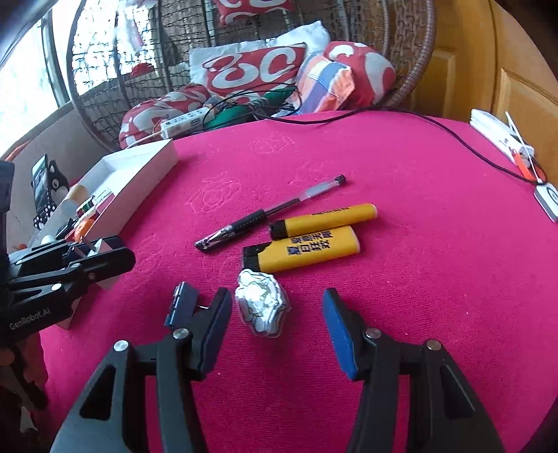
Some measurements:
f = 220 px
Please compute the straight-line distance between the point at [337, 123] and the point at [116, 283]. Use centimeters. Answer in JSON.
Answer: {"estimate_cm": 35.3}
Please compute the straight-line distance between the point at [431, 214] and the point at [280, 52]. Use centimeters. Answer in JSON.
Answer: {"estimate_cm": 74.8}
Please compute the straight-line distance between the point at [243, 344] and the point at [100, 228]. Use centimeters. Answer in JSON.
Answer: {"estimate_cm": 20.3}
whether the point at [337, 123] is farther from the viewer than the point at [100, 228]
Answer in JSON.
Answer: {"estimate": true}
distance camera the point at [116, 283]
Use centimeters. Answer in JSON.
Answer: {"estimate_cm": 16.5}
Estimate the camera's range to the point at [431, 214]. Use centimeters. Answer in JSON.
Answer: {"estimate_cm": 15.0}
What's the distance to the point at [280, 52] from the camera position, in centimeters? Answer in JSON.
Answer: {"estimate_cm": 54.8}
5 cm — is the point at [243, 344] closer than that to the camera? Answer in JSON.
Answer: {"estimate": false}
